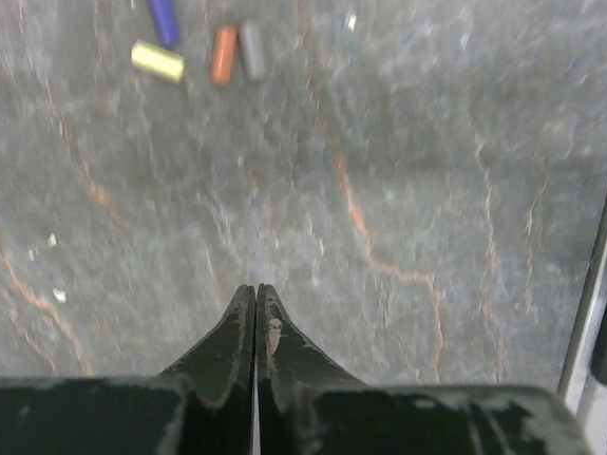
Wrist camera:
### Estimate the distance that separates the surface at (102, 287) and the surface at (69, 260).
around 0.033 m

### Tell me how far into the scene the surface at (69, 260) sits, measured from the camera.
around 0.331 m

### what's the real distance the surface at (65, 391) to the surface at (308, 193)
around 0.275 m

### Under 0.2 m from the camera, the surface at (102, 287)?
no

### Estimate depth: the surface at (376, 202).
around 0.306 m

